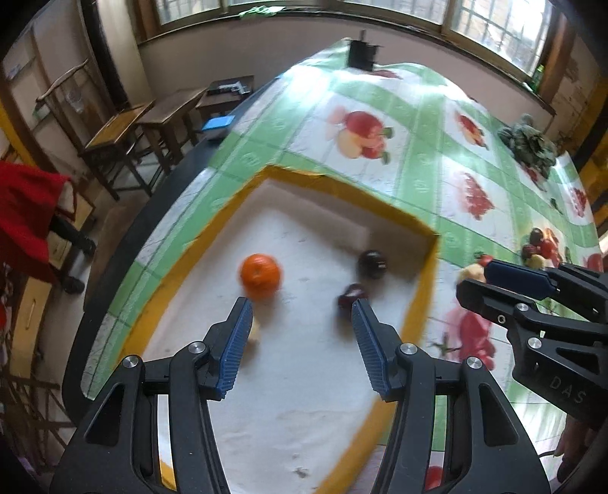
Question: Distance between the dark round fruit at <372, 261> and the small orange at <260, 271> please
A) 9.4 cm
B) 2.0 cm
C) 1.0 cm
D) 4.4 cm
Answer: A

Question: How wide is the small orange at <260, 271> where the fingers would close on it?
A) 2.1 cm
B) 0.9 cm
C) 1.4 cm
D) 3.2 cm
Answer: D

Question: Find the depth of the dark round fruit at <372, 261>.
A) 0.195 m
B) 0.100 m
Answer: A

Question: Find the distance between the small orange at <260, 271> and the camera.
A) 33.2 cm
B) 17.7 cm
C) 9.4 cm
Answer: B

